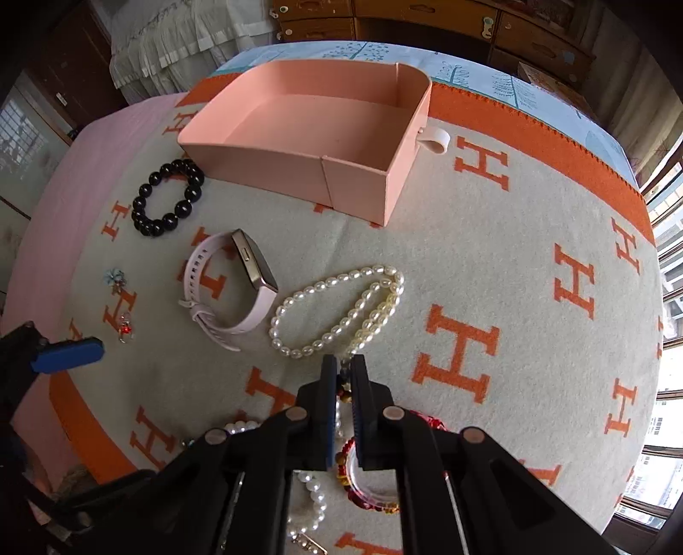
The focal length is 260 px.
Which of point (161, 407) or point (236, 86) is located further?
point (236, 86)

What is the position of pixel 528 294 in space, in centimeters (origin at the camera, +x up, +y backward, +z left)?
(0.0, -13.5, -11.8)

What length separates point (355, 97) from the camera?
191 mm

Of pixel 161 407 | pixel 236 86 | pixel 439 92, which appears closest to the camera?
pixel 161 407

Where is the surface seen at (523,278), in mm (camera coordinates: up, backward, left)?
(10, -138, -116)

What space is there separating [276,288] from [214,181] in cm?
12.2

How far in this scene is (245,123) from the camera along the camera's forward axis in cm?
20.3

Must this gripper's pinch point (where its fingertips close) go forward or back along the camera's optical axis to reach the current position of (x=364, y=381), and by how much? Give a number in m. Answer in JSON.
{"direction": "back", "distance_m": 0.033}

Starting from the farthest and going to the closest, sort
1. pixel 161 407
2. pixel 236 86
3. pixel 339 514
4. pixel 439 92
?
1. pixel 439 92
2. pixel 236 86
3. pixel 161 407
4. pixel 339 514

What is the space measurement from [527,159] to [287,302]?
0.227 m

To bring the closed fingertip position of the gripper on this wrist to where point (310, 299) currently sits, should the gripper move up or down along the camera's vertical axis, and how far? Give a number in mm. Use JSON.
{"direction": "up", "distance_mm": 34}

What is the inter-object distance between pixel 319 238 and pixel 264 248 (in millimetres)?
36

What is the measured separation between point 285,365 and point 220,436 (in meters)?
0.079

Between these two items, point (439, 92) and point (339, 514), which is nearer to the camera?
point (339, 514)

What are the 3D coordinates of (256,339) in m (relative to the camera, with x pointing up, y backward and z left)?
(-0.027, -0.147, 0.050)

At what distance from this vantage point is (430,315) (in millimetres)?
140

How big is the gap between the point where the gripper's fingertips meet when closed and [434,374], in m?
0.049

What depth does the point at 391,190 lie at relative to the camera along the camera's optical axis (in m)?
0.133

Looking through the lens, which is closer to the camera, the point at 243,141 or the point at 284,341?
the point at 284,341

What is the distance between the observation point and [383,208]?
138 mm

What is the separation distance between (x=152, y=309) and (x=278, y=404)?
0.124 m

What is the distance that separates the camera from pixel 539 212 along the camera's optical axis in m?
0.148

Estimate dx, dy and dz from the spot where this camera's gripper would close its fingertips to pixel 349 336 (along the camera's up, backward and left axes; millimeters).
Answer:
(13, -12, -3)

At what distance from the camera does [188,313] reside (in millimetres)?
157

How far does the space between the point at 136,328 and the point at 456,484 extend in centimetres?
22.6

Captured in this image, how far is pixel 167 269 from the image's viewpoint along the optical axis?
16.9 cm

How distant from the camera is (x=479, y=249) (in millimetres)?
146
